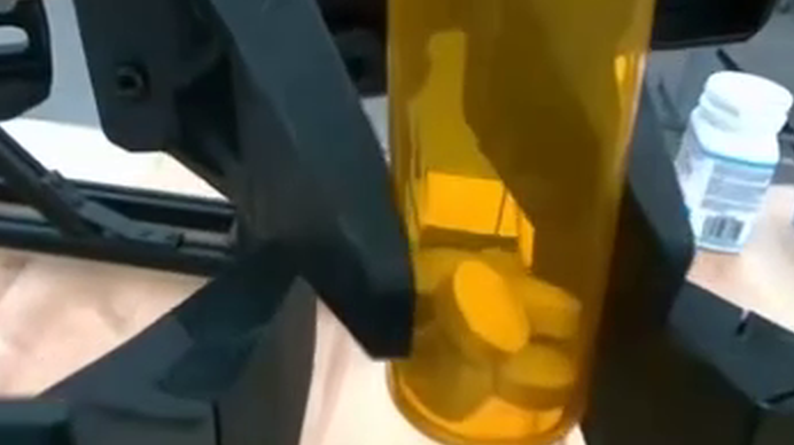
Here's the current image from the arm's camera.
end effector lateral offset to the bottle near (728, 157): 16.9 centimetres to the right
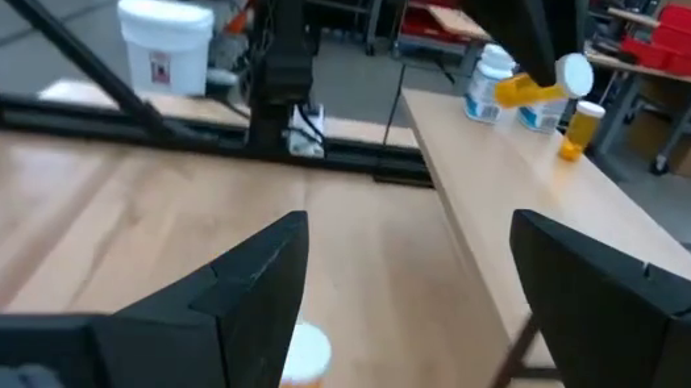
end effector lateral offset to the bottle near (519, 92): 9.3 centimetres to the right
